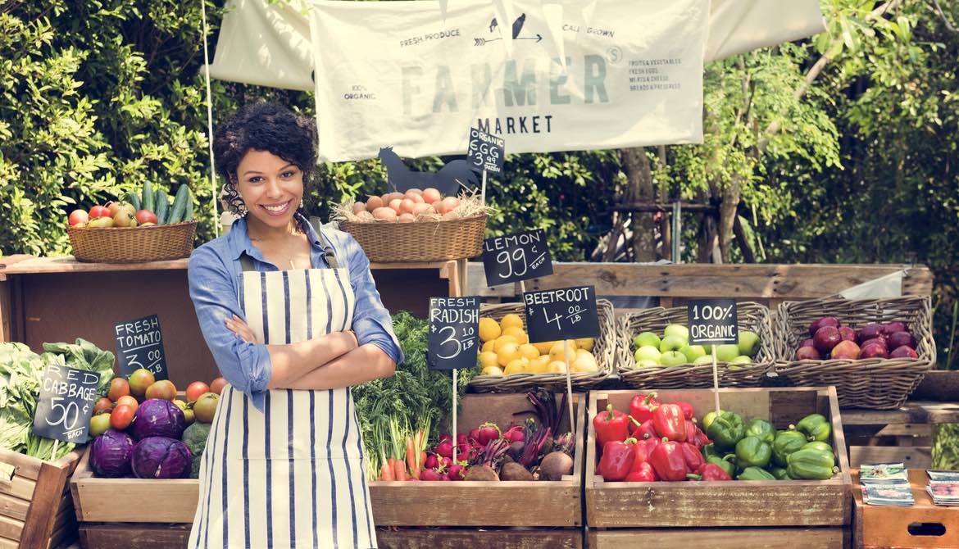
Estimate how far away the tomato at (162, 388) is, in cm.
393.2
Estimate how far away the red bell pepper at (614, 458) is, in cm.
348.6
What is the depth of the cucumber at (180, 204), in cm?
415.2
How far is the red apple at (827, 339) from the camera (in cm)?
430.1
